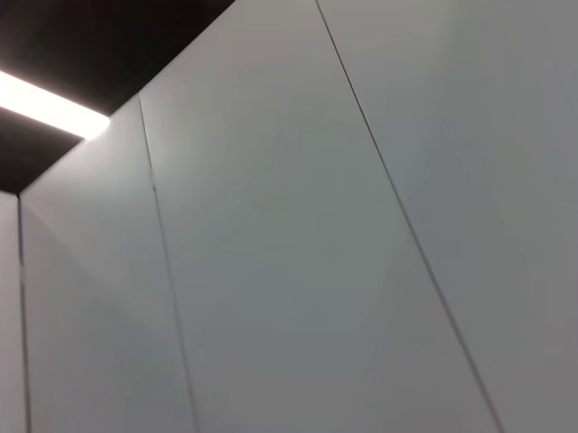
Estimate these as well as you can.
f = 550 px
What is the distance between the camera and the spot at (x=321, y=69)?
28.1 inches
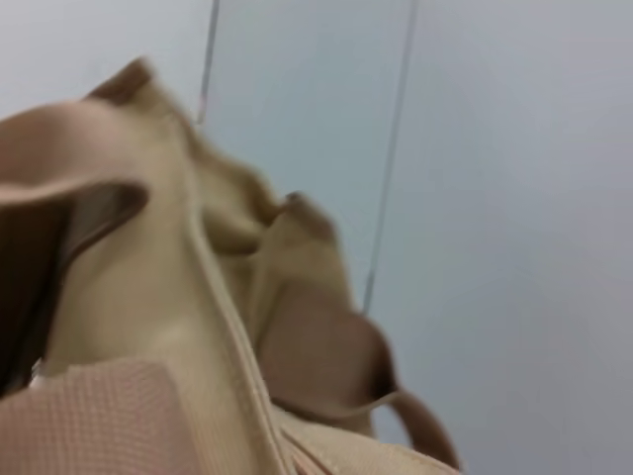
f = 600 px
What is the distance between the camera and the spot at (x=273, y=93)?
33.0 inches
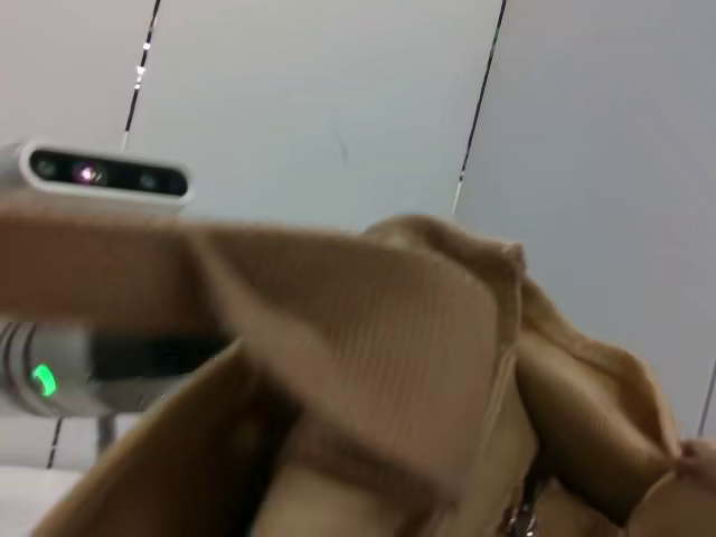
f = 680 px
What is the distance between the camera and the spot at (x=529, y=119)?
31.6 inches
